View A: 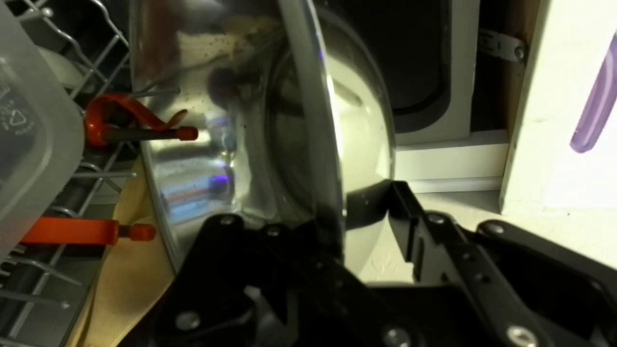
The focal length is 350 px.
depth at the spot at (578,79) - 9.5 inches
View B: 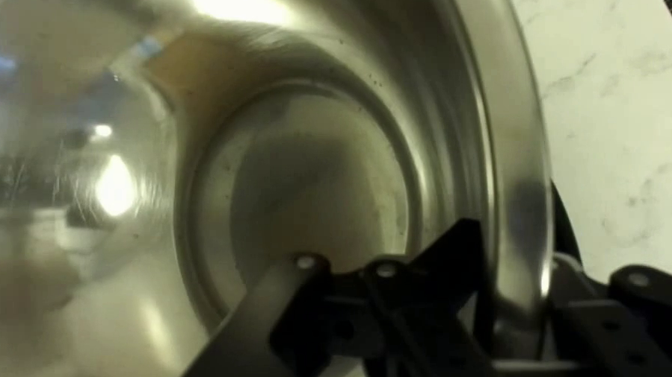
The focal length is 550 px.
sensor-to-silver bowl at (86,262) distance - 9.6 inches
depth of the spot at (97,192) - 9.7 inches
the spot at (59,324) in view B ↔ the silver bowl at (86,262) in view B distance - 1.1 inches
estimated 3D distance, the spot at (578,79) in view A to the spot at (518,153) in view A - 3.3 inches
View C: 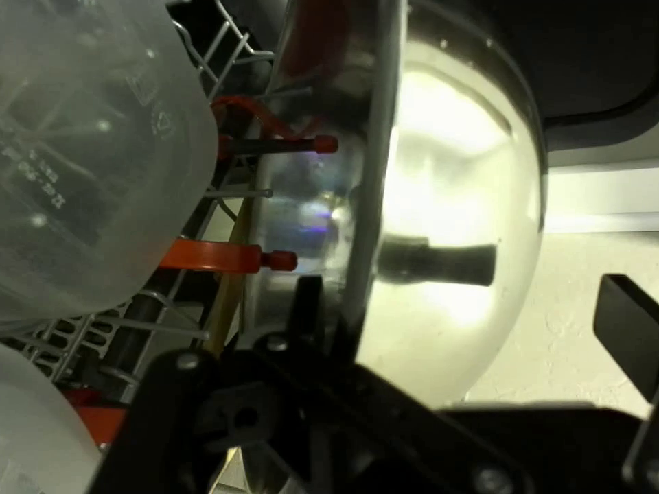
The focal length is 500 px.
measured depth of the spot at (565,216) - 17.8 inches
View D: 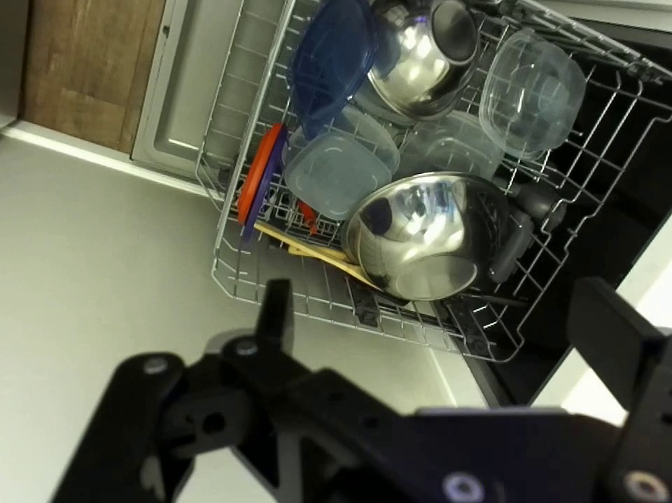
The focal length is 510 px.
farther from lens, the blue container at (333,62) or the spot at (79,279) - the spot at (79,279)
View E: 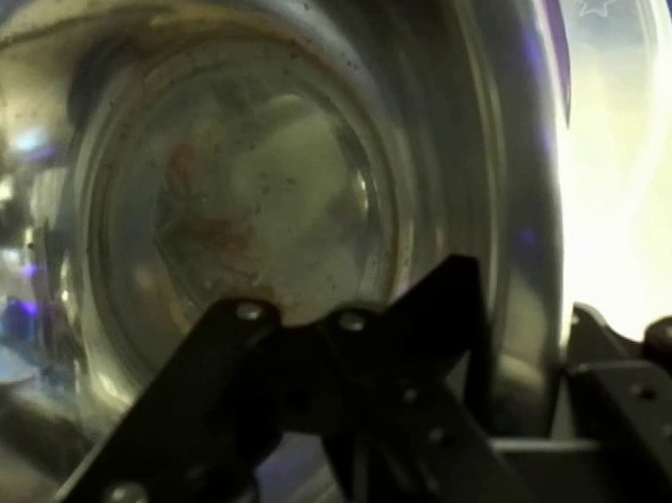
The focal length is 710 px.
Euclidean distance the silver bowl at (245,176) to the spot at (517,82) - 4.9 inches
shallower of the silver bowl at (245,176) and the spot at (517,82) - the spot at (517,82)
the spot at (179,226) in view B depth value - 10.1 inches
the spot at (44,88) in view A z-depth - 7.2 inches
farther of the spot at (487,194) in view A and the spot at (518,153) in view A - the spot at (487,194) in view A
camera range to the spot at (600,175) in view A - 14.5 inches
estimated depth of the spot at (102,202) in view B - 9.7 inches
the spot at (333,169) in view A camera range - 4.6 inches
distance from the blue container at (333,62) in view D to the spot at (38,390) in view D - 22.5 inches
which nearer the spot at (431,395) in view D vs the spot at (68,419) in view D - the spot at (68,419) in view D
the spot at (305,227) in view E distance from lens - 8.8 inches
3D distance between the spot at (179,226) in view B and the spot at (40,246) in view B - 2.2 inches
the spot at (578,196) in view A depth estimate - 15.3 inches
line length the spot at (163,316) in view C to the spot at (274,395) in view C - 8.7 inches
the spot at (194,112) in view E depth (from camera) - 9.2 inches
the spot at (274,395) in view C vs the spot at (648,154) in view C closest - the spot at (274,395) in view C
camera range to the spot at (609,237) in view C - 17.6 inches
